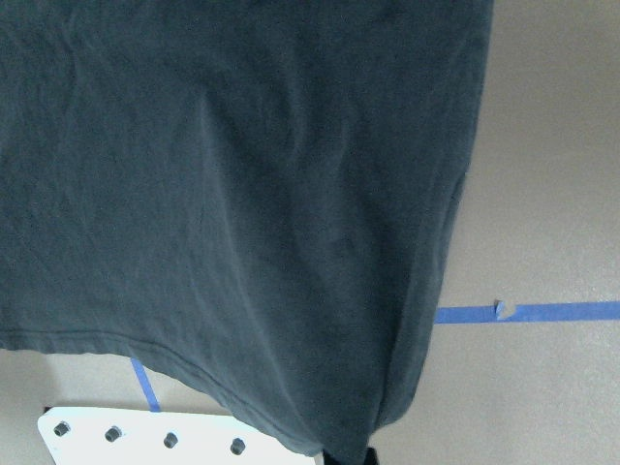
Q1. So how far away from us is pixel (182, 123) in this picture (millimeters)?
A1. 258mm

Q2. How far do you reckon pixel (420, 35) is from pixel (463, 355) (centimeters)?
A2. 17.0cm

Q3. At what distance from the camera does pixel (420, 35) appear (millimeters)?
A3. 205mm

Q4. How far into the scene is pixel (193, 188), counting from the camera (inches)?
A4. 10.6in

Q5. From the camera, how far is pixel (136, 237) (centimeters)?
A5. 30.1cm

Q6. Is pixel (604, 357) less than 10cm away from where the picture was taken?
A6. No

